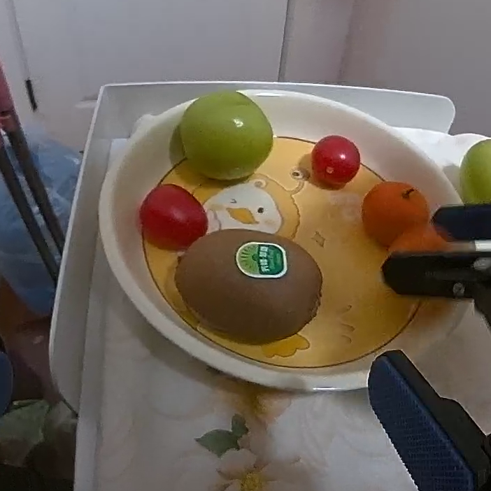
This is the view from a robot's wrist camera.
Q: Can you tell how far the green apple @ (224, 130) is from the camera?
A: 22 centimeters
Q: What's the actual width across the green apple @ (224, 130)?
A: 5 centimeters
Q: The kiwi is how far from the camera?
A: 17 centimeters
Q: What's the distance to the small orange @ (395, 209) from the camera position?
A: 21 centimeters
